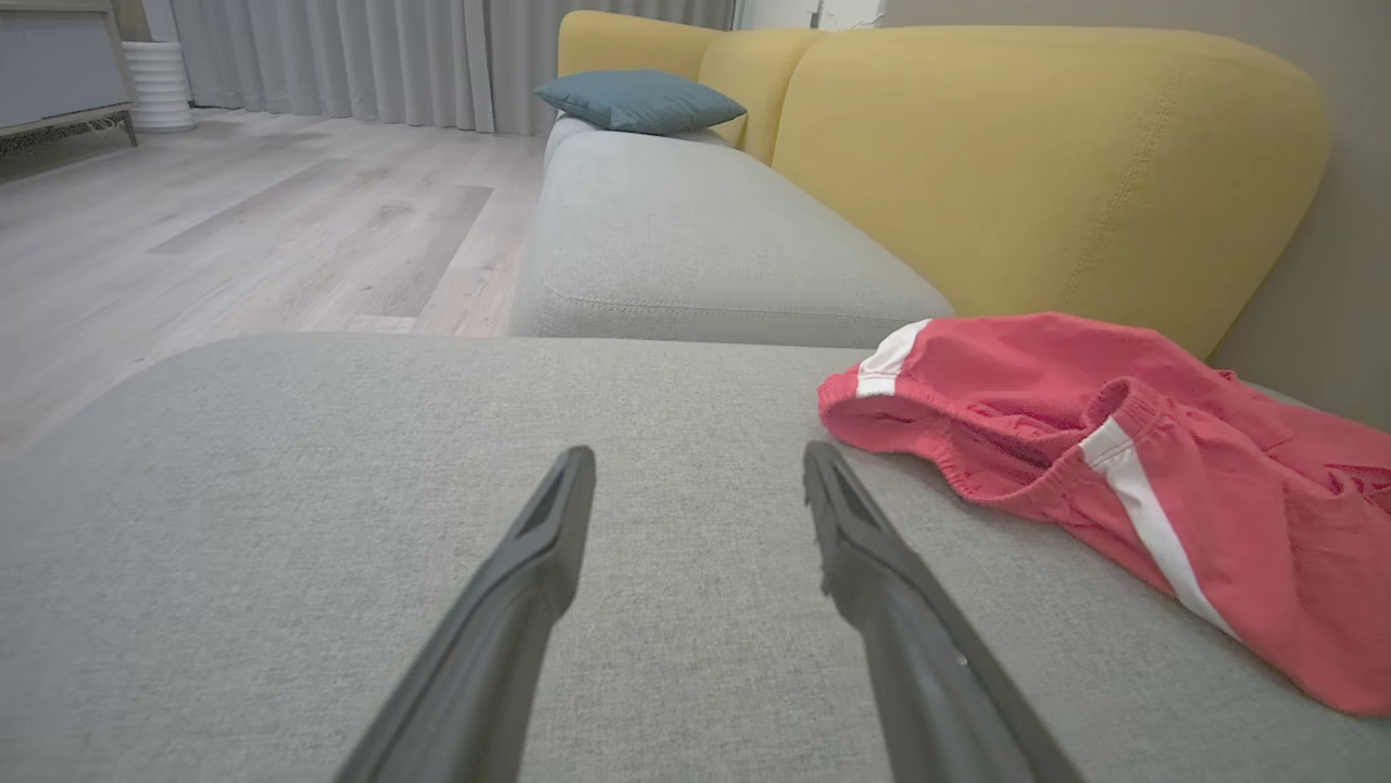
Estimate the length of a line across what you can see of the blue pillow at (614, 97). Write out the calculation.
True size: about 65.6 cm
Opposite edges: (535, 90), (746, 111)
Size in pixels = sqrt((746 - 535)^2 + (111 - 90)^2) = 212 px
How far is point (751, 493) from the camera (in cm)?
26.5
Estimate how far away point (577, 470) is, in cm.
9.3
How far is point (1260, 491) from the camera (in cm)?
22.4
